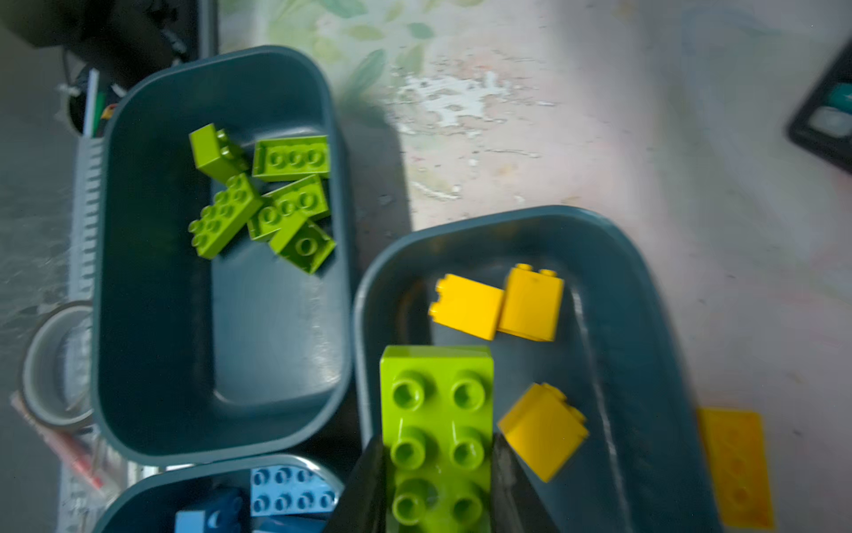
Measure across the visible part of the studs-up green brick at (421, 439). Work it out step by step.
Real span: about 2.9 cm
Edge pixels: (383, 439), (491, 439)
Span in pixels = 491 - 383 = 108 px
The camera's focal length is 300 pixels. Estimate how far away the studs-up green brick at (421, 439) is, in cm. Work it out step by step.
Distance = focal length * real span / span in pixels = 300 * 2.9 / 108 = 8.1 cm
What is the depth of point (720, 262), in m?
0.219
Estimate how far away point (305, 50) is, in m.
0.282
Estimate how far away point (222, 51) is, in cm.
29.1
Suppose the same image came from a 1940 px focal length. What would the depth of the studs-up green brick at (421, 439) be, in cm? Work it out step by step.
Distance = focal length * real span / span in pixels = 1940 * 2.9 / 108 = 52.1 cm
